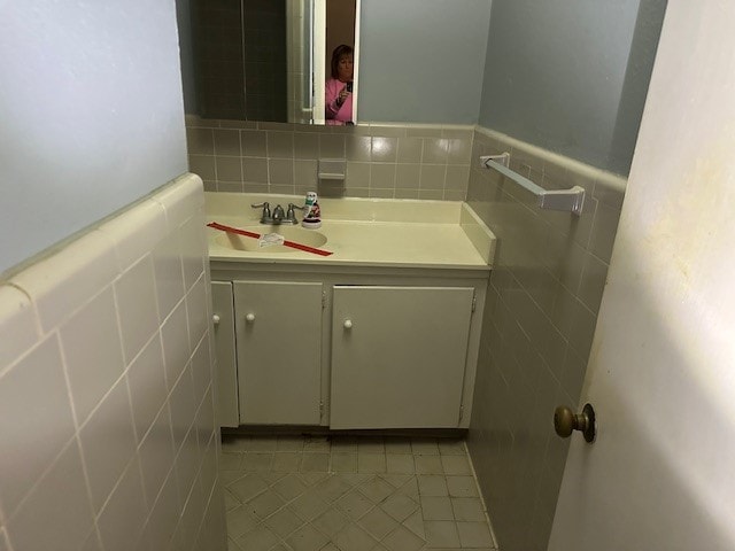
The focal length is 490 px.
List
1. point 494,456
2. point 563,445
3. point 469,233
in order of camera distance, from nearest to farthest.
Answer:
point 563,445, point 494,456, point 469,233

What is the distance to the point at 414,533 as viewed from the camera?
1.52 meters

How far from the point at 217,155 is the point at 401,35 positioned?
81cm

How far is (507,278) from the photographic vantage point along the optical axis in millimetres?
1450

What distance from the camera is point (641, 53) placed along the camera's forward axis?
2.77 feet

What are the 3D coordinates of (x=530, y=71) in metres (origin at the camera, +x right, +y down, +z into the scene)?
(0.45, -0.56, 1.36)

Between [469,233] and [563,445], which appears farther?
[469,233]

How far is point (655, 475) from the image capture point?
505 millimetres

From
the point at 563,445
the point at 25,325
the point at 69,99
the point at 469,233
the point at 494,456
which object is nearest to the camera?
the point at 25,325

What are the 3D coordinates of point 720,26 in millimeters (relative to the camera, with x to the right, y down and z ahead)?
(320, -225, 448)

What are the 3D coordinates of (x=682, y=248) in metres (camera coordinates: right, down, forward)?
(0.30, -0.03, 0.47)

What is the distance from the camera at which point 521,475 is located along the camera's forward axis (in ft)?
4.29

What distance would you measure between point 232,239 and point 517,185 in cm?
105

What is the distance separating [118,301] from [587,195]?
856 mm

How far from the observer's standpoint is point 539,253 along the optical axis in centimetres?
122

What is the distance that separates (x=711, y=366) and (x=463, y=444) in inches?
62.1

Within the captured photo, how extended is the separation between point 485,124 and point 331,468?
4.39ft

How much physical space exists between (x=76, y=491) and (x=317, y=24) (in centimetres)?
161

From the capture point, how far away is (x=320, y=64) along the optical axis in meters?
1.73

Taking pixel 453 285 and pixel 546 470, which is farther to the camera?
pixel 453 285

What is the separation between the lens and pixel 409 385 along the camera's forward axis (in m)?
1.75

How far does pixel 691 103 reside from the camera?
48 centimetres
